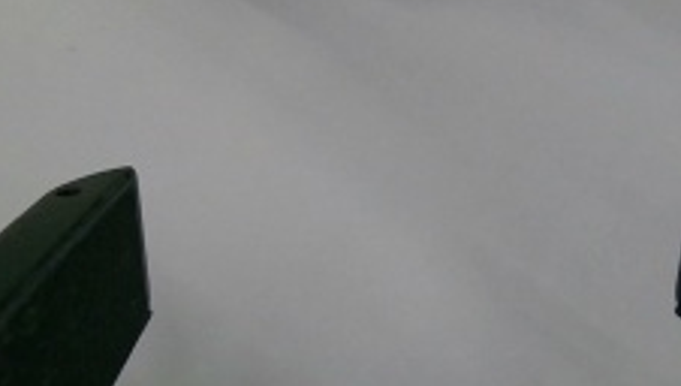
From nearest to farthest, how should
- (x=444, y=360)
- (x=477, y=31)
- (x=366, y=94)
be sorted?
1. (x=444, y=360)
2. (x=366, y=94)
3. (x=477, y=31)

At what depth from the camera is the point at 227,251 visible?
15.1 cm

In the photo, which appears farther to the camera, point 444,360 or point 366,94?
point 366,94

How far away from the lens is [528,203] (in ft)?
0.594

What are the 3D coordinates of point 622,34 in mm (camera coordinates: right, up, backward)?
(113, 64, -256)

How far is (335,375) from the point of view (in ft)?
0.448

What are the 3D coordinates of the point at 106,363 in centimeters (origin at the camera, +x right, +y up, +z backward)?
(-2.9, -2.1, -8.4)

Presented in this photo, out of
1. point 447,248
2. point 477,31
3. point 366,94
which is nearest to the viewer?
point 447,248

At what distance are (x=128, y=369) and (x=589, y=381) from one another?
0.320 ft

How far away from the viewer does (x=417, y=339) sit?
14.6 centimetres

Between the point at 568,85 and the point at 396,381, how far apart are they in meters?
0.133

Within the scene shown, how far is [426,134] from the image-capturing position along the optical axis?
0.192 meters

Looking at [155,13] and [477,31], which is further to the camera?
[477,31]

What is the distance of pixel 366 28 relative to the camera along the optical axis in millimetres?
223

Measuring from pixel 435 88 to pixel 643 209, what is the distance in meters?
0.072

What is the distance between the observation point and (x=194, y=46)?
19.8 cm

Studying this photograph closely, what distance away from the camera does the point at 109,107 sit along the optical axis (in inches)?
6.86

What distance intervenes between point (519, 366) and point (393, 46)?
11.6cm

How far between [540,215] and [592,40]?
105mm

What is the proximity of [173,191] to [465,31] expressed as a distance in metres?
0.127

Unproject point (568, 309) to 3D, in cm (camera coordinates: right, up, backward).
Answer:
(5.5, -2.8, -15.9)

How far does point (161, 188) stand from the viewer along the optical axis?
16.0 centimetres

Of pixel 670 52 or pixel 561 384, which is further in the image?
pixel 670 52
